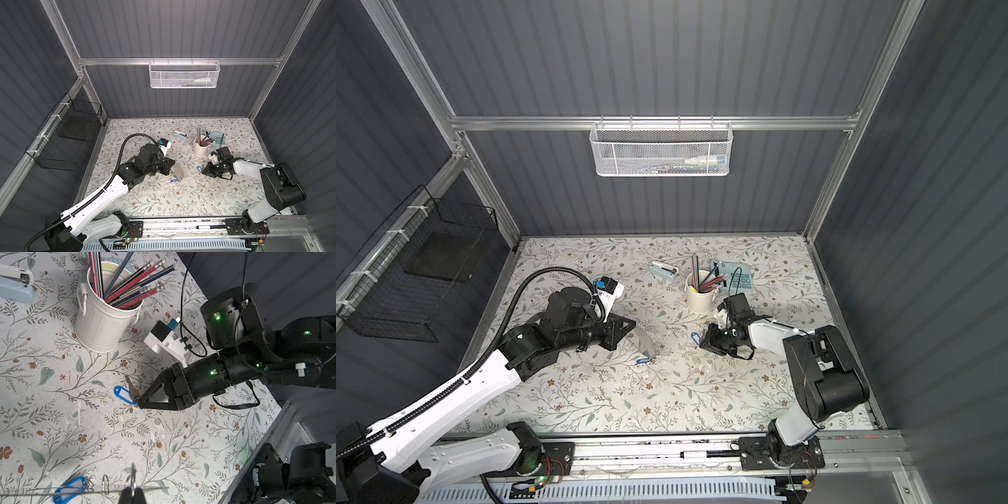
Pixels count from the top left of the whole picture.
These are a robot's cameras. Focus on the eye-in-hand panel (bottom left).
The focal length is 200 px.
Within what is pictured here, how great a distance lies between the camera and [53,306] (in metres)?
0.349

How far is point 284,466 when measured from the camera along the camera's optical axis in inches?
17.31

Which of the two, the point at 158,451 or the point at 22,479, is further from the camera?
the point at 158,451

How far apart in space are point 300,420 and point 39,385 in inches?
29.45

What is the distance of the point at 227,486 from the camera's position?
42.5 centimetres

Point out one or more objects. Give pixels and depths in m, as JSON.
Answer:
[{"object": "bright blue plastic tag", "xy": [71, 490], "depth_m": 0.252}]

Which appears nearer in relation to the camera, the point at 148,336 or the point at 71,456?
the point at 71,456

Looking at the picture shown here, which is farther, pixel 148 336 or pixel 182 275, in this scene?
pixel 182 275

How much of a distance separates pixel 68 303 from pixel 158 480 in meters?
0.360

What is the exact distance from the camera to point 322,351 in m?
0.262

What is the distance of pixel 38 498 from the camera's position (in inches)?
8.89

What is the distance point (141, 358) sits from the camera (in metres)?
0.427

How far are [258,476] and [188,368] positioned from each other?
0.294m

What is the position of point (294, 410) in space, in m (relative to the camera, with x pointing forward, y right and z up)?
(0.703, 0.388, -0.098)

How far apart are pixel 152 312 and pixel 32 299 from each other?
0.893ft

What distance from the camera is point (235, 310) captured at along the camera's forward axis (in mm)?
275

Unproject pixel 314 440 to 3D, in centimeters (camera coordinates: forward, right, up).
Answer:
(69.5, 44.0, -18.3)

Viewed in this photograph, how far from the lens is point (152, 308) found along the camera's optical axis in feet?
1.684
